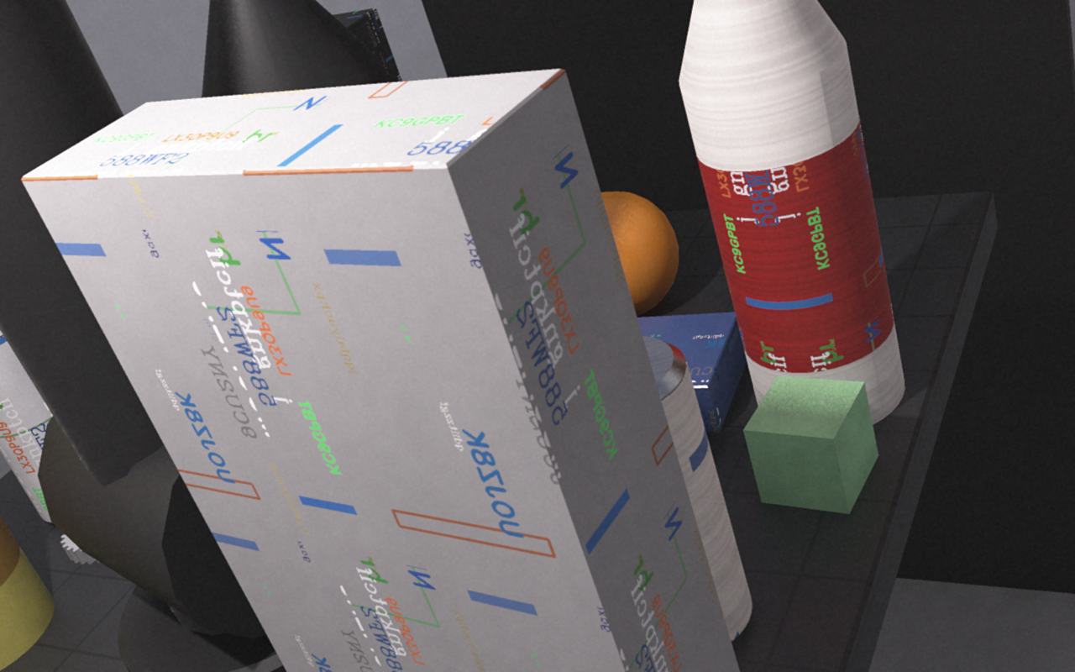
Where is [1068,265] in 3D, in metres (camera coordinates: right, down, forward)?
(0.497, -0.066, 1.158)

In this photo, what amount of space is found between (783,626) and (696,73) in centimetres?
24.2

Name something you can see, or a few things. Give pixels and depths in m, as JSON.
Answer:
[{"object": "cube", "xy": [812, 443], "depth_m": 0.555}]

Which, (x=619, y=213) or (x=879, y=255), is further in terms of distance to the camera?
(x=619, y=213)

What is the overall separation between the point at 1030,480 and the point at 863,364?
0.811 metres

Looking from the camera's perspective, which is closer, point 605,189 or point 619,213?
point 619,213

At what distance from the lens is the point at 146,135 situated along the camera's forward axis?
0.395m

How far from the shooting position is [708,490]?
0.485 m

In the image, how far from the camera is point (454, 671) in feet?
1.413

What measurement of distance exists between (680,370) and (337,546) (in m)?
0.142

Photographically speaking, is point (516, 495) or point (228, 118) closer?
point (516, 495)

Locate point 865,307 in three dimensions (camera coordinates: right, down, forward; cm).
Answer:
(15.6, -1.4, 58.9)

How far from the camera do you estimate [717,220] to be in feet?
1.928

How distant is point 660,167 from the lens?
50.61 inches

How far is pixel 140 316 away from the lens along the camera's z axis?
1.331 ft

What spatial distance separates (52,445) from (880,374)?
15.59 inches

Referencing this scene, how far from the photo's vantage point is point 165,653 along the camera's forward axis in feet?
1.864

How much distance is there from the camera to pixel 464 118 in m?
0.319
